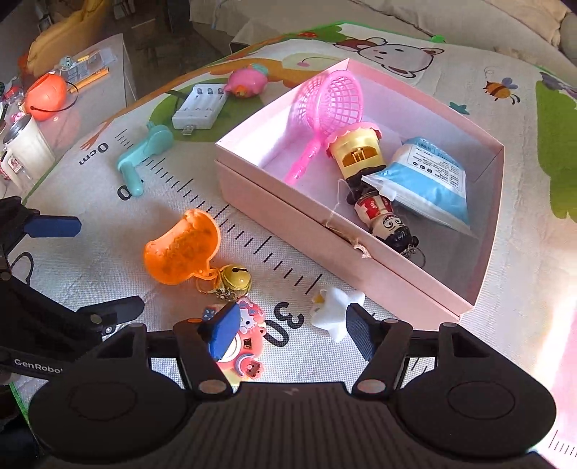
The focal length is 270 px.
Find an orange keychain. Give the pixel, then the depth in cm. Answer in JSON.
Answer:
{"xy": [182, 247], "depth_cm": 17.9}

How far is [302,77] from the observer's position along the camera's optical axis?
33.0cm

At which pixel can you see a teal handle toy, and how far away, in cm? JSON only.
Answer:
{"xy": [142, 157], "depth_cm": 24.3}

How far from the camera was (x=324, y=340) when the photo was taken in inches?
7.20

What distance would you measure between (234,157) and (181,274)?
0.288ft

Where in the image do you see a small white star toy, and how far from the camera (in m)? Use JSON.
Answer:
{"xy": [335, 307], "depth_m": 0.169}

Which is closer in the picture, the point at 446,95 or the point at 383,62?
the point at 446,95

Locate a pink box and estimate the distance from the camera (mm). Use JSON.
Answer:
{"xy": [310, 231], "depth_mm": 175}

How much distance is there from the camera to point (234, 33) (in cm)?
89.5

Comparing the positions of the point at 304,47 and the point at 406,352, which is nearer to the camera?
the point at 406,352

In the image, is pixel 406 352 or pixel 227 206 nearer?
pixel 406 352

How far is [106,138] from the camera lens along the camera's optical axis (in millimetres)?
270

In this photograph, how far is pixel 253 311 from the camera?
0.171 m

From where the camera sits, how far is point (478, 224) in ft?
0.610

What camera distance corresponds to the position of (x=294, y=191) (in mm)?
155

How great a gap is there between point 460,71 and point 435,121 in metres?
0.325

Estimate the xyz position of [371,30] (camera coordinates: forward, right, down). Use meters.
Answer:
(0.566, 0.225, -0.614)

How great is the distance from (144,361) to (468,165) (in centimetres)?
31.9

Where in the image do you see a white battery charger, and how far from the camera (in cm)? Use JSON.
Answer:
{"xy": [200, 106], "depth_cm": 27.4}

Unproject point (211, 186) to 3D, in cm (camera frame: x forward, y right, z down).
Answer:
(23.6, -7.5, -5.3)

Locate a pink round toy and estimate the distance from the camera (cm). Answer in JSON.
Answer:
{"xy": [249, 81], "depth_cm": 27.8}

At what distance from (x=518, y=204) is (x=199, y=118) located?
39.4 cm

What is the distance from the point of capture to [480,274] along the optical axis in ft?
0.452
